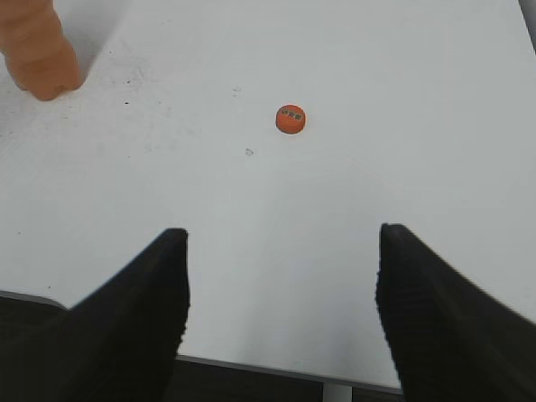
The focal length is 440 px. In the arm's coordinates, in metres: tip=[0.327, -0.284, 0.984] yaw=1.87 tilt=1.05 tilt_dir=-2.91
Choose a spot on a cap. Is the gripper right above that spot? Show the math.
Cap: pixel (291, 118)
Where the gripper would land: (243, 396)
Offset right in the picture ≈ 0.033 m
Offset up in the picture ≈ 0.236 m
Picture right, in the arm's axes = (cos(yaw), sin(yaw)) = (cos(1.87), sin(1.87)) = (-0.295, 0.956)
Picture up, in the arm's axes = (-sin(yaw), cos(yaw)) = (-0.956, -0.295)
Move = offset right * picture right + offset up * picture up = 0.033 * (-0.295, 0.956) + 0.236 * (-0.956, -0.295) = (-0.235, -0.038) m
New position = tip + move = (0.327, -0.284) + (-0.235, -0.038) = (0.092, -0.322) m
Distance to move = sqrt((-0.235)^2 + (-0.038)^2) = 0.238 m
Lined up (within 0.02 m)? 0.238 >= 0.02, so no
